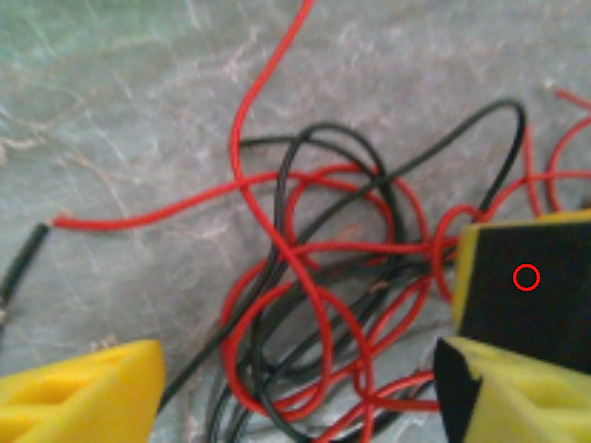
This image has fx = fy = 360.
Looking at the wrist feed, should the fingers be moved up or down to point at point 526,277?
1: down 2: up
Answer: 2: up
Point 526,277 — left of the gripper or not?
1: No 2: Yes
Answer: 1: No
